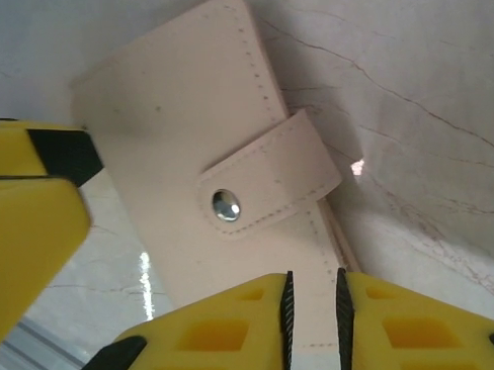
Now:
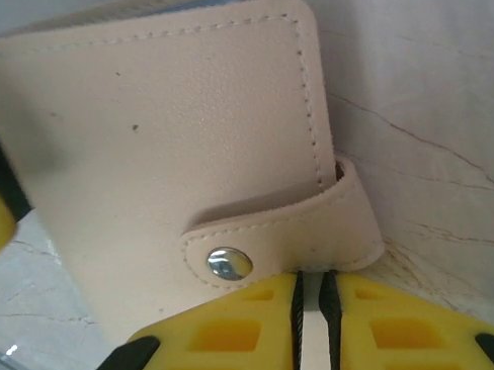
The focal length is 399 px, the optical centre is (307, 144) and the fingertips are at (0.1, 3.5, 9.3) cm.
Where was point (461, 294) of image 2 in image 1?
[481, 261]
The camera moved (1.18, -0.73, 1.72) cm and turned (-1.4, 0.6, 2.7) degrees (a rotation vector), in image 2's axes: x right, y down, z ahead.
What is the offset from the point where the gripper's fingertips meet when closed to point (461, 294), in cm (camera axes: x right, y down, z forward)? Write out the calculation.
Match in image 1: (481, 261)
Lens distortion: small
Corrected for the turn = (481, 261) rotated by (1.4, -0.6, -2.7) degrees = (480, 242)
Shift in y = 242 - 294 = -52 px
Pixels from centre = 242 - 144 = 98 px
Depth = (focal length * move down - pixels from centre * move ahead) / shift = (399 * (-0.73) - 98 * 1.72) / (-52) = (-291.27 - 168.56) / (-52) = -459.83 / (-52) = 8.8 cm
Right of the camera = (x - centre x) * depth / focal length = (461 - 307) * 8.8 / 399 = 3.4 cm
Down from the camera = (y - centre y) * depth / focal length = (294 - 144) * 8.8 / 399 = 3.3 cm
From the fingertips = (right, down, depth) - fingertips = (3.4, 3.3, 8.8) - (0.1, 3.5, 9.3) = (3.3, -0.2, -0.5) cm
Between the fingers? maybe
